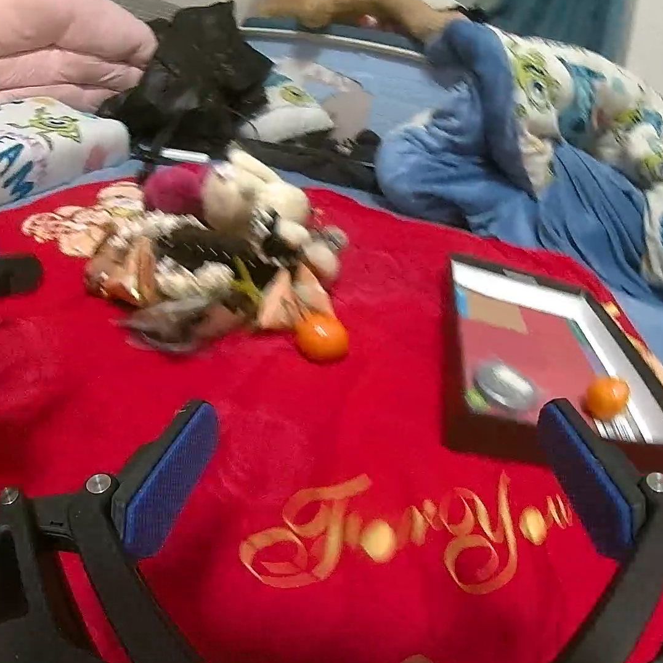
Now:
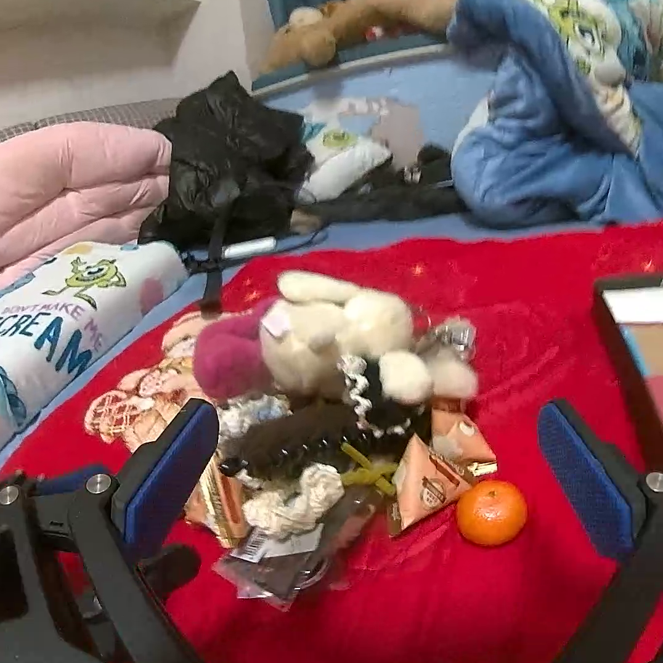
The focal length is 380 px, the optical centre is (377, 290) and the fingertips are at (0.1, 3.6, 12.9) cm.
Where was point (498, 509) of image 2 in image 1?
[328, 328]
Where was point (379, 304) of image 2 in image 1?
[291, 190]
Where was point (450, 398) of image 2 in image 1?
[316, 268]
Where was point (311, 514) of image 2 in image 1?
[205, 285]
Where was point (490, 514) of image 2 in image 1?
[322, 330]
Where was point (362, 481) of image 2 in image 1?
[238, 288]
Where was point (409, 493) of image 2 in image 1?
[270, 303]
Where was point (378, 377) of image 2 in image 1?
[277, 221]
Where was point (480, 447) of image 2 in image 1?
[325, 304]
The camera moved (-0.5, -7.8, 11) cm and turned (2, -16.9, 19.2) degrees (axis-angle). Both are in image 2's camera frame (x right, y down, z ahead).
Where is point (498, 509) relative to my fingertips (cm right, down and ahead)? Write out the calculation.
Match in image 1: (328, 328)
Lens distortion: too large to triangulate
Estimated depth ~ 16.5 cm
Right of the camera ~ 6.3 cm
Down from the camera ~ 11.3 cm
Offset = (right, down, depth) - fingertips = (6.3, 11.3, 16.5) - (0.1, 3.6, 12.9) = (6.2, 7.7, 3.6) cm
Between the fingers? no
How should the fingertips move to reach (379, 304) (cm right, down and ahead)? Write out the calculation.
Match in image 1: (291, 190)
Lens distortion: small
With the camera's turn undone = (291, 190) rotated by (-2, 16.9, -19.2) degrees = (378, 221)
Shift in y = 221 - 304 = -83 px
Pixels from centre = 221 - 290 = -69 px
Depth = (focal length * move down - pixels from centre * move ahead) / shift = (380 * (-7.8) - (-69) * 11) / (-83) = (-2964 - (-759)) / (-83) = -2205 / (-83) = 26.6 cm
Right of the camera = (x - centre x) * depth / focal length = (379 - 377) * 26.6 / 380 = 0.1 cm
Down from the camera = (y - centre y) * depth / focal length = (304 - 290) * 26.6 / 380 = 1.0 cm
Offset = (right, down, depth) - fingertips = (0.1, 1.0, 26.6) - (0.1, 3.6, 12.9) = (0.0, -2.6, 13.7) cm
Between the fingers? no
